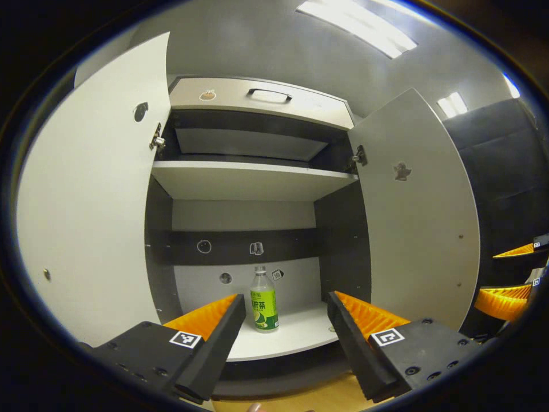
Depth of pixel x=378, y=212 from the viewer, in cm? 36.8 cm
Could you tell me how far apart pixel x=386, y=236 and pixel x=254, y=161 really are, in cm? 50.5 cm
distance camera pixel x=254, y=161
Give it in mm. 638 mm
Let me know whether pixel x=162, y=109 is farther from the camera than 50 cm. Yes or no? no
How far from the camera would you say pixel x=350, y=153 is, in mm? 461 mm
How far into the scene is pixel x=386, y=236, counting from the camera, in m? 0.343 m
